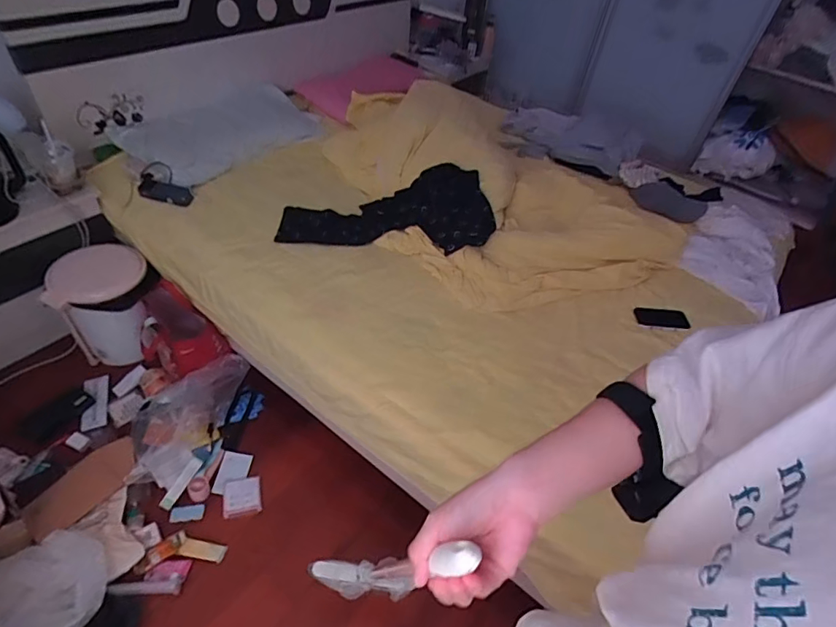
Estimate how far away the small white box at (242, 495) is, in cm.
134.8
